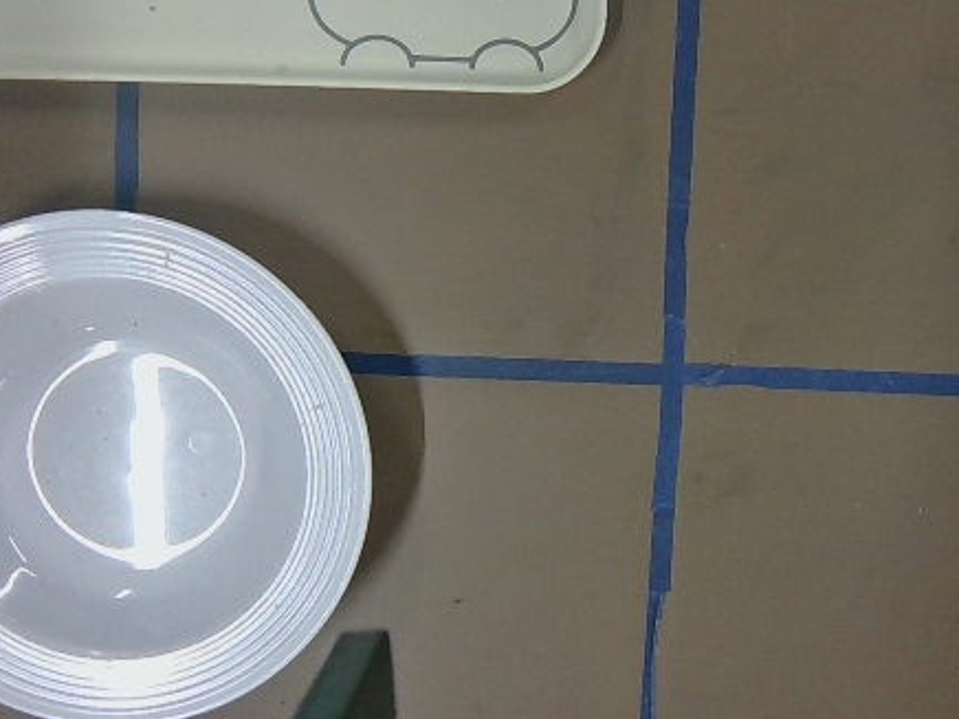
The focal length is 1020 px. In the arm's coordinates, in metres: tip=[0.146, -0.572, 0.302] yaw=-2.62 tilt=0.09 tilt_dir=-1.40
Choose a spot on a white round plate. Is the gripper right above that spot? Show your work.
White round plate: at (124, 462)
Where the gripper would land: (631, 386)
Error right in the picture ≈ -0.229 m
Error up in the picture ≈ -0.029 m
Picture right, in the arm's axes = (cos(yaw), sin(yaw)) = (cos(-2.62), sin(-2.62)) = (-0.867, -0.498)
Picture up, in the arm's axes = (-sin(yaw), cos(yaw)) = (0.498, -0.867)
Move = error right × picture right + error up × picture up = -0.229 × (-0.867, -0.498) + (-0.029) × (0.498, -0.867) = (0.184, 0.139) m
Target = tip + move = (0.146, -0.572) + (0.184, 0.139) = (0.330, -0.433) m
Distance to move = √(0.184² + 0.139²) = 0.231 m
Lined up (within 0.02 m)? 0.231 ≥ 0.02, so no
